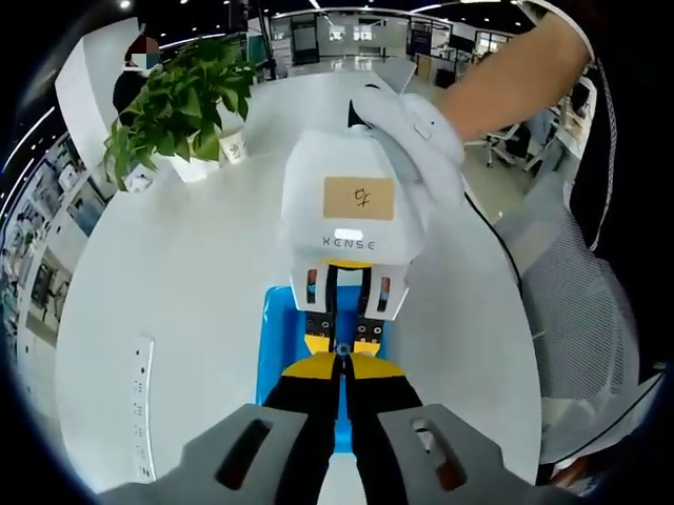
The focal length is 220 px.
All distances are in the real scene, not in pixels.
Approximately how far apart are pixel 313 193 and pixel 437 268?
265mm

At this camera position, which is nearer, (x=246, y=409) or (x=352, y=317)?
(x=246, y=409)

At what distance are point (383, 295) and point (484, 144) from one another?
238.5 centimetres

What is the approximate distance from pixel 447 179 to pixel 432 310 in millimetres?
228

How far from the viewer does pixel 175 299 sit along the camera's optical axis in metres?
0.278

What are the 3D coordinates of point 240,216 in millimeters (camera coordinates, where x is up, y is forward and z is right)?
(69, 368, -181)

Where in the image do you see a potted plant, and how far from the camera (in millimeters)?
(179,105), 239 millimeters

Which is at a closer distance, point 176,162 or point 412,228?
point 412,228

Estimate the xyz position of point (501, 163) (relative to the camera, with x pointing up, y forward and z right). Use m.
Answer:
(0.942, 1.729, 1.660)

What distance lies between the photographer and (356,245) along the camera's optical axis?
0.261ft

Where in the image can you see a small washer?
(342,347)

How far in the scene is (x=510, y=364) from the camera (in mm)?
206

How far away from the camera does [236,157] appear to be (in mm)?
461

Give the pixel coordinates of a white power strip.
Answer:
(140, 405)

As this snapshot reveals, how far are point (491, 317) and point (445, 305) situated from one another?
0.074 m

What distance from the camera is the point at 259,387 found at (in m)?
0.172

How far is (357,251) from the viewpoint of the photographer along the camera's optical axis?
0.081 m

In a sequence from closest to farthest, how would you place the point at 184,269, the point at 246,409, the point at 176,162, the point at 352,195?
the point at 246,409, the point at 352,195, the point at 184,269, the point at 176,162

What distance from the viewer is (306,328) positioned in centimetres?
16.8

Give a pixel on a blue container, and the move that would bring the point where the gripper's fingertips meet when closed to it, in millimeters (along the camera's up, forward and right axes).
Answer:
(276,337), offset (-35, 116, -77)

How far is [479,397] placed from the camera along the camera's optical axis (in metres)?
0.191
